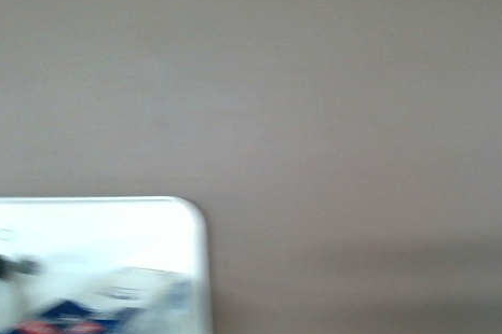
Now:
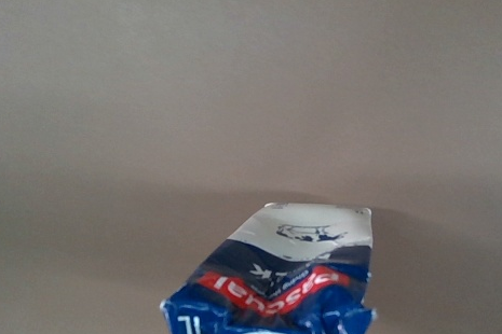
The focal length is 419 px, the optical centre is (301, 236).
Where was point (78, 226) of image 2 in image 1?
[338, 243]
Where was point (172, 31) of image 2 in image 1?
[404, 65]
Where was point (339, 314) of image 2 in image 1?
moved
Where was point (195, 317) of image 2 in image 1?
moved
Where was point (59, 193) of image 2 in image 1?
[320, 217]
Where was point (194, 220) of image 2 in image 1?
[440, 211]
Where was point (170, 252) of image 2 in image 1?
[421, 246]
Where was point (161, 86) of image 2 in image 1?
[400, 109]
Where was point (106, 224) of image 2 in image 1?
[363, 235]
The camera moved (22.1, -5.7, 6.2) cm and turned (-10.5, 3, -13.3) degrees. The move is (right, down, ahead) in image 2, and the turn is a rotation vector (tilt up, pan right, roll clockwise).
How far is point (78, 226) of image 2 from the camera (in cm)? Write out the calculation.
In image 1: (338, 243)
Lens distortion: small
With the camera's turn undone = (338, 243) rotated by (10.5, -3, 13.3) degrees = (323, 172)
Disparity in x = 323 - 78 = 245 px
Pixels from centre = 323 - 301 = 22 px
Depth = (focal length * move right - pixels from centre * move ahead) / disparity = (419 * 22.1 - 22 * 6.2) / 245 = (9259.9 - 136.4) / 245 = 9123.5 / 245 = 37.2 cm
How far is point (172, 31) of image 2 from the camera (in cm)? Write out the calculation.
In image 1: (404, 65)
Lens distortion: small
With the camera's turn undone = (404, 65) rotated by (10.5, -3, 13.3) degrees = (438, 1)
Disparity in x = 438 - 172 = 266 px
Pixels from centre = 438 - 301 = 137 px
Depth = (focal length * move right - pixels from centre * move ahead) / disparity = (419 * 22.1 - 137 * 6.2) / 266 = (9259.9 - 849.4) / 266 = 8410.5 / 266 = 31.6 cm
